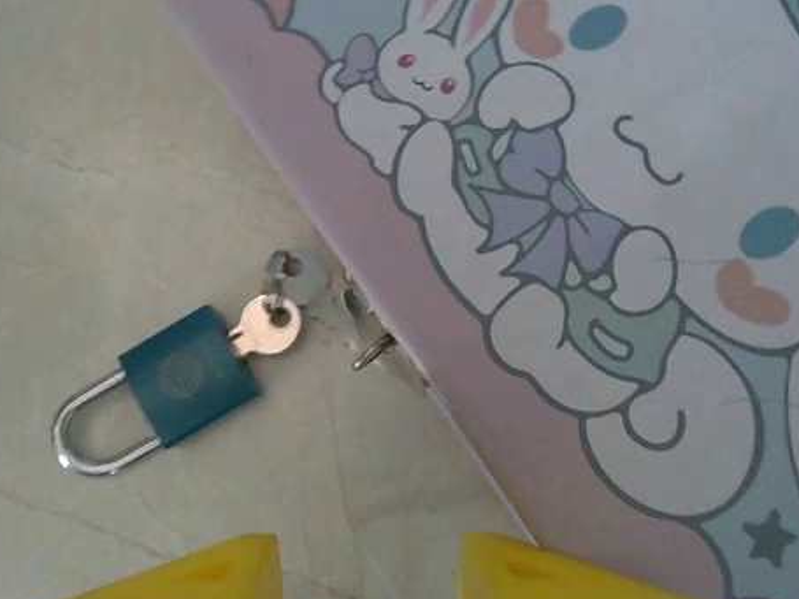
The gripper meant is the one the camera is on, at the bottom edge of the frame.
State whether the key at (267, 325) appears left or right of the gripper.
From what I can see, left.

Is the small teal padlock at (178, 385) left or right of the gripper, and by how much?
4.2 cm left, roughly.

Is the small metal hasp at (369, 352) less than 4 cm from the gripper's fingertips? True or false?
False.

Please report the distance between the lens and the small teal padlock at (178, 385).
I'd say 15.3 cm.

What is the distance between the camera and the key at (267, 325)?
Maybe 16.1 cm.

